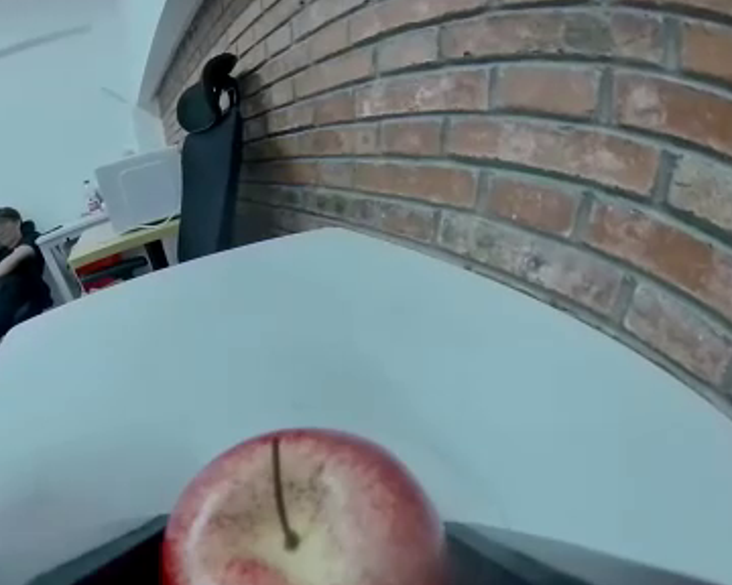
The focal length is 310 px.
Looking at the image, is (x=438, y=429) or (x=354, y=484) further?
(x=438, y=429)

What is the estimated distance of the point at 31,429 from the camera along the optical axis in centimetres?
14.1

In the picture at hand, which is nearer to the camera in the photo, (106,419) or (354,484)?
(354,484)

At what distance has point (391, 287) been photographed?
36.5 centimetres

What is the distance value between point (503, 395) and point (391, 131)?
1.312 feet

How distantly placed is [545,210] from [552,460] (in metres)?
0.257

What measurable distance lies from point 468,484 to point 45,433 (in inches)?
12.07

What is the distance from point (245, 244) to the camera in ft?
3.583

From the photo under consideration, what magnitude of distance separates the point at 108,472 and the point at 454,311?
325 mm

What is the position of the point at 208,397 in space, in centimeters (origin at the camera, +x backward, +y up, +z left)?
(-19.5, -7.3, 11.5)

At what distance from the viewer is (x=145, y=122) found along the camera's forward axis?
1769 mm

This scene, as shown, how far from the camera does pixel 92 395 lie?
7.28 inches

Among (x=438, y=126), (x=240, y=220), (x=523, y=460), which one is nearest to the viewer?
(x=523, y=460)

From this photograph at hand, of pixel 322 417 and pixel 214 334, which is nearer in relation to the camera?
pixel 322 417

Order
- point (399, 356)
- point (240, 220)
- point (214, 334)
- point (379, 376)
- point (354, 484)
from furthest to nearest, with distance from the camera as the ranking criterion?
point (240, 220) → point (214, 334) → point (399, 356) → point (379, 376) → point (354, 484)

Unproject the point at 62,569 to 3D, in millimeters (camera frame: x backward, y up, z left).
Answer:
(-24, -49, 58)

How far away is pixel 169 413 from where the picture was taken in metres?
0.177

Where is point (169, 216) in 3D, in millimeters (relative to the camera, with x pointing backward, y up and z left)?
(-994, 309, 684)

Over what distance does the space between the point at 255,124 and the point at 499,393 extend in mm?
865

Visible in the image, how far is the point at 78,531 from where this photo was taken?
88 millimetres

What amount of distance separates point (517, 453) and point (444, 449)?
0.046 meters

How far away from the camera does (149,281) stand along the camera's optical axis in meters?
0.399

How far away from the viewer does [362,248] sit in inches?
19.43
